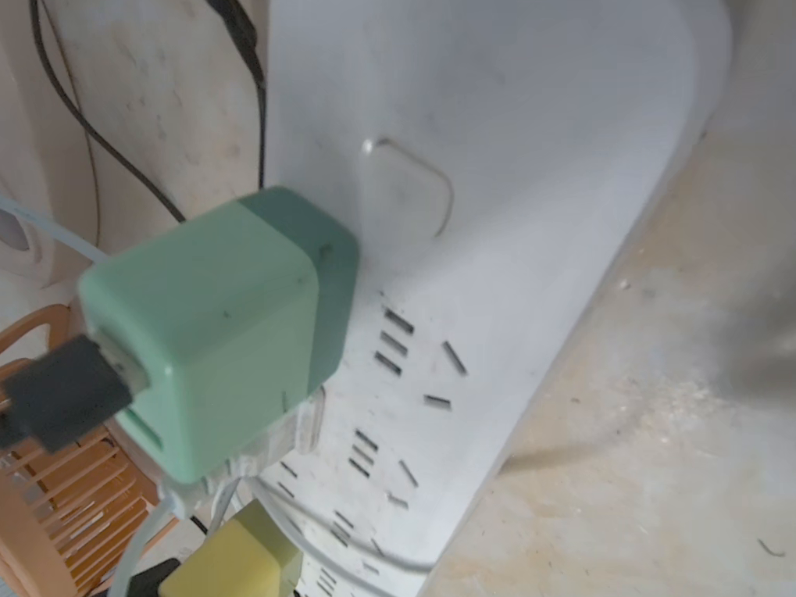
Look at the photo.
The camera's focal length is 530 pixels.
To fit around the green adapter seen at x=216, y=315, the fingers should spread 4 cm.
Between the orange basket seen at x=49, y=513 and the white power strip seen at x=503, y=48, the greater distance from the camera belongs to the orange basket.
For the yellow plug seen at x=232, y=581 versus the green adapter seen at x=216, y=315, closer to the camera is the green adapter.
